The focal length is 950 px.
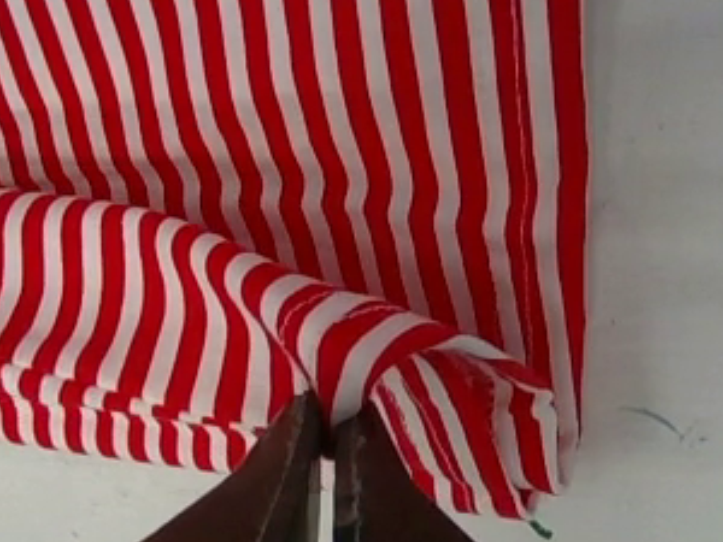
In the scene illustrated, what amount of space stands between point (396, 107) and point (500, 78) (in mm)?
20

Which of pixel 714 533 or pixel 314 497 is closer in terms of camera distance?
pixel 314 497

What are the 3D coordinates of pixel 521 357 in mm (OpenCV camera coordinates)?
(32, 17, 188)

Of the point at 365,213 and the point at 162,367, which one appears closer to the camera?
the point at 365,213

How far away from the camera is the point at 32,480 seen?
284 mm

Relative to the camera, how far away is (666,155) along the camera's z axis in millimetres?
161

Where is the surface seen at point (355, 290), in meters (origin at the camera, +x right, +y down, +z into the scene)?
(-0.001, 0.004, 0.192)

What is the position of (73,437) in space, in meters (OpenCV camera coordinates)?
(-0.075, 0.044, 0.245)

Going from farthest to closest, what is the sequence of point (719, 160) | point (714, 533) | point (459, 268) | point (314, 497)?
point (714, 533)
point (459, 268)
point (719, 160)
point (314, 497)

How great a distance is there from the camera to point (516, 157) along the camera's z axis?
168 mm

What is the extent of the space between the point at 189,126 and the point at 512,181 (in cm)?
6.6

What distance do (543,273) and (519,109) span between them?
32 millimetres

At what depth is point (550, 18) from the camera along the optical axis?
154mm

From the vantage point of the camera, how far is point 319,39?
0.17 m

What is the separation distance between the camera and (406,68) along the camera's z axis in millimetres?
167

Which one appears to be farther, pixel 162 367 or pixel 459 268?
pixel 162 367

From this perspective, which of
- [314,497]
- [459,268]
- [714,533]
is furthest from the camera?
[714,533]

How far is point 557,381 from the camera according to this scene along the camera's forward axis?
7.45 inches

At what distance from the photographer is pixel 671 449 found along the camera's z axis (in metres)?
0.19

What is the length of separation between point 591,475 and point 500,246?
0.06 meters

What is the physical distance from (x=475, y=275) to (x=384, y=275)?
0.02 metres

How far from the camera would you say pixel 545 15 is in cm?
15.4

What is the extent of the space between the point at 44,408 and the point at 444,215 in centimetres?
12.1
